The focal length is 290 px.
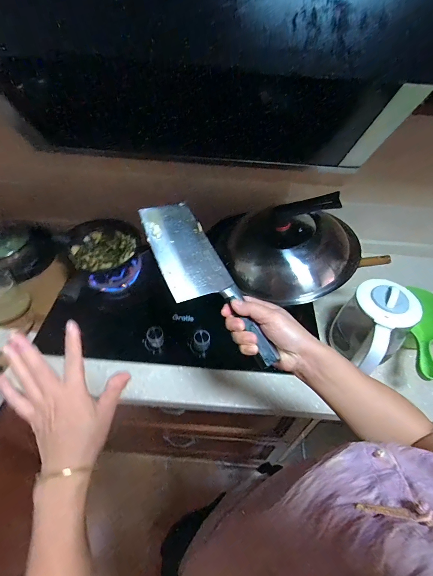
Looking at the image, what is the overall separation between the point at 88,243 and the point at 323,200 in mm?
656

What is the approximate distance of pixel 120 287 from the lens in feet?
2.755

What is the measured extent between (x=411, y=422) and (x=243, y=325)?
0.239 m

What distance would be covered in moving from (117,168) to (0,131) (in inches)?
11.73

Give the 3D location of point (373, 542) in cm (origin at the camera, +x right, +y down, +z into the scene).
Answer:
(10.6, 17.2, 19.6)

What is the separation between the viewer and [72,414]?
1.103 feet

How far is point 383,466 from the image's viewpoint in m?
0.276

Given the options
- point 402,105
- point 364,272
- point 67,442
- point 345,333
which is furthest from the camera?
point 364,272

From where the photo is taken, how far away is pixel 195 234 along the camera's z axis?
0.460 m

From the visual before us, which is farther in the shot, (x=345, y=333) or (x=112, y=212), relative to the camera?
(x=112, y=212)

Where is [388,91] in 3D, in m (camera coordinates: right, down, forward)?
(0.313, -0.358, 0.530)

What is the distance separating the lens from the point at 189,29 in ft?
2.291

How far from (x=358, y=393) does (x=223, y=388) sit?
0.389m

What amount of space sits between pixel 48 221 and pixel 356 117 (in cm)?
85.8

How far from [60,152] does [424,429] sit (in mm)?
1018

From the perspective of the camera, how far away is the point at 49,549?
0.279 meters

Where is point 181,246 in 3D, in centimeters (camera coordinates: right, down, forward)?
(-5.5, -6.5, 45.0)

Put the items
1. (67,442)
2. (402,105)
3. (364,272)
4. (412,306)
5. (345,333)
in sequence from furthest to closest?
(364,272) > (345,333) > (412,306) > (402,105) > (67,442)

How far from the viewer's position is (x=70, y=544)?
283 millimetres

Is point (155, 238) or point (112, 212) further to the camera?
point (112, 212)

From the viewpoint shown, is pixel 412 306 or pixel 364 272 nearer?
pixel 412 306

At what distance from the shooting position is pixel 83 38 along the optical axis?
0.710 metres

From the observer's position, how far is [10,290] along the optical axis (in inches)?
31.53
